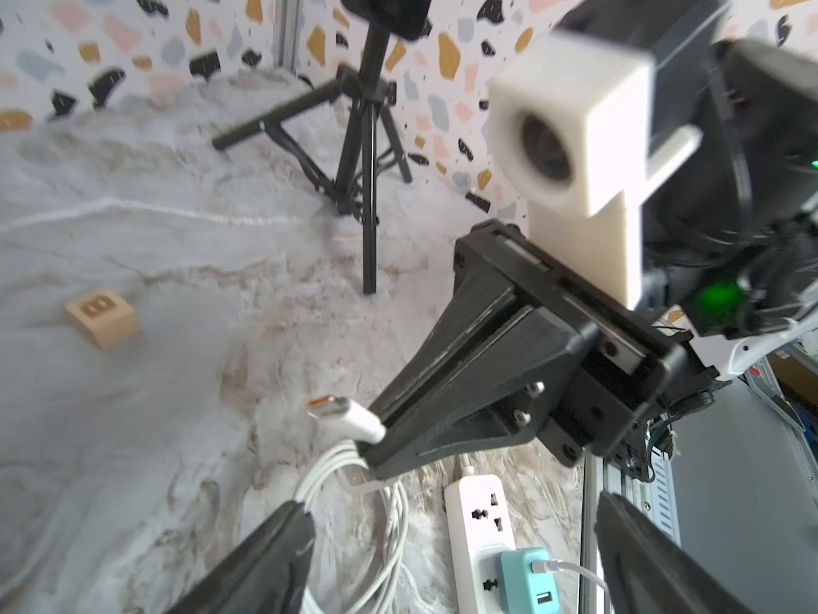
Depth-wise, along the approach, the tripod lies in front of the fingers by 0.379 metres.
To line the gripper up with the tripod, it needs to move 0.098 metres left.
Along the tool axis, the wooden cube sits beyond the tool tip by 0.175 metres.
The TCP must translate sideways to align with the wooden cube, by 0.271 metres left.
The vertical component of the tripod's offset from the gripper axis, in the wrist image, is 0.133 metres up.
